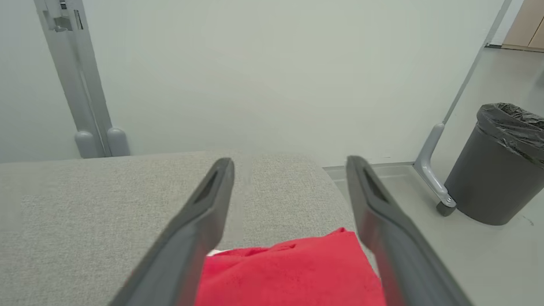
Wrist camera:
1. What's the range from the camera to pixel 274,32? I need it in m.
0.646 metres
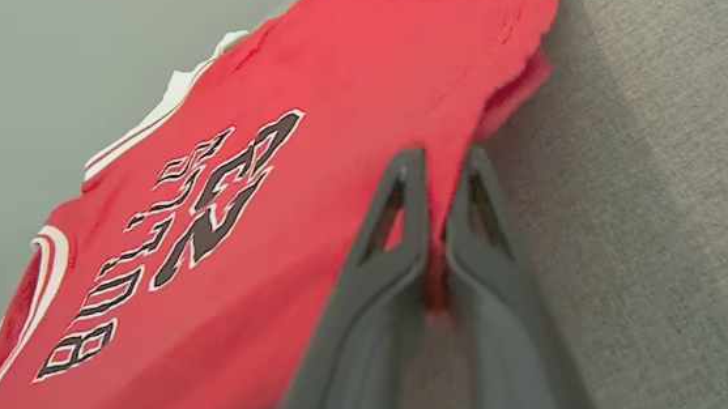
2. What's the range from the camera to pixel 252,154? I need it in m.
0.310 metres
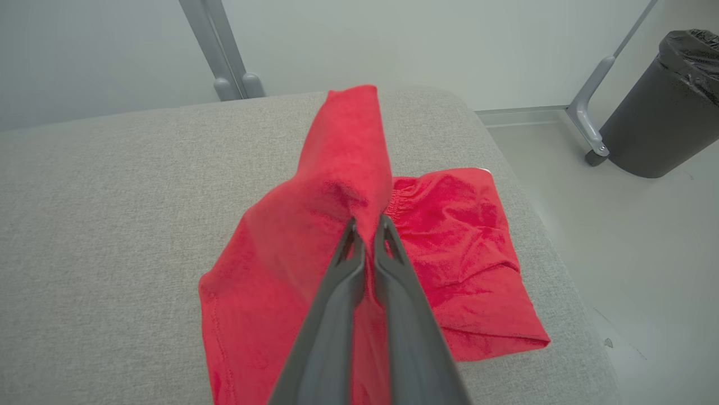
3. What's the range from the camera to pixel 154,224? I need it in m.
0.276 metres
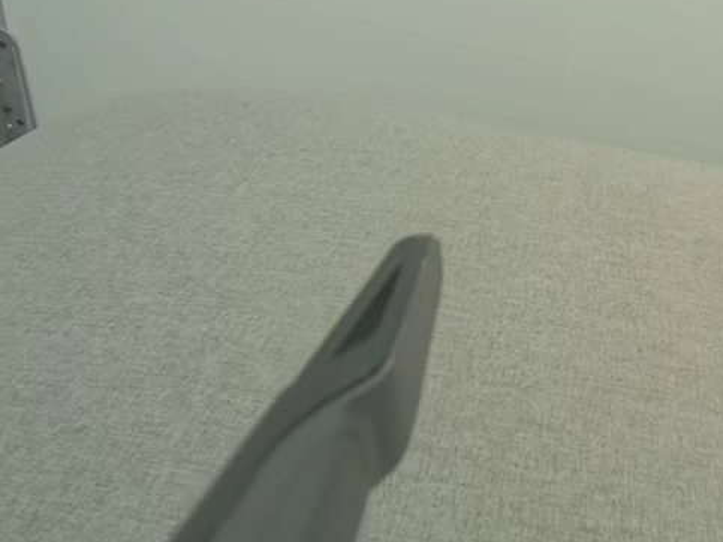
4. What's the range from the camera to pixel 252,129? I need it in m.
0.457 metres
